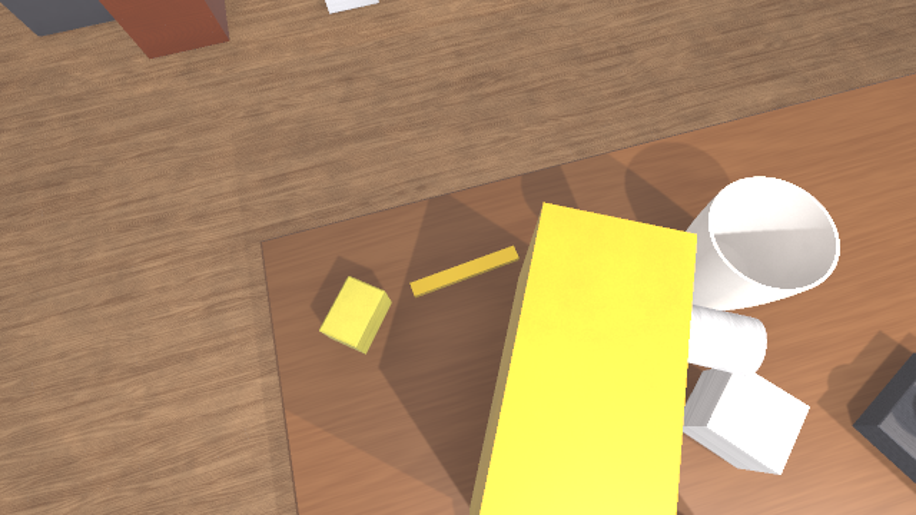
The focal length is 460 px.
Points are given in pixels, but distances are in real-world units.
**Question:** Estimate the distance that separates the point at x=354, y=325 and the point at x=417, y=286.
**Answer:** around 2 in

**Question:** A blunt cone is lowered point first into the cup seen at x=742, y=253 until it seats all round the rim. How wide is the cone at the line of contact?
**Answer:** around 2 in

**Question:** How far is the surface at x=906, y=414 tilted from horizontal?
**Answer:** around 0°

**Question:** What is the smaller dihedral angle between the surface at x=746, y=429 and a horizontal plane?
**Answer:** around 0°

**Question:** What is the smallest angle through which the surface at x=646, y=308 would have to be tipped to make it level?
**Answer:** around 0°

